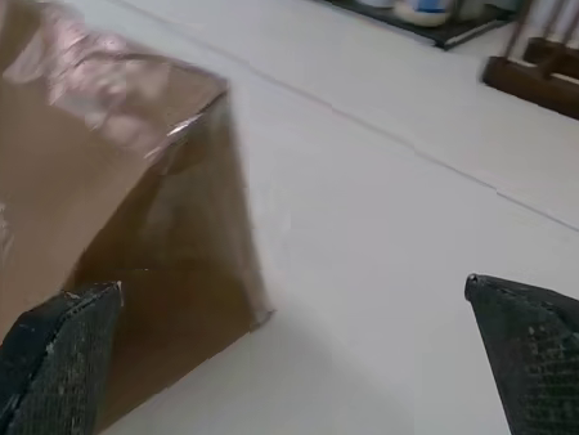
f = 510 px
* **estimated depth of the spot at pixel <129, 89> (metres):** 0.141
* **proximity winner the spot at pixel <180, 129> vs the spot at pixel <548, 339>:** spot at pixel <548, 339>
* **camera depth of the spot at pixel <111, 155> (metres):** 0.133
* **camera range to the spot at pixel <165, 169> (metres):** 0.128
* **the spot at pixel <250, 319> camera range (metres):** 0.202
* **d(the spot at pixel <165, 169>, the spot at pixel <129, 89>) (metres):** 0.030
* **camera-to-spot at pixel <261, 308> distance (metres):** 0.207
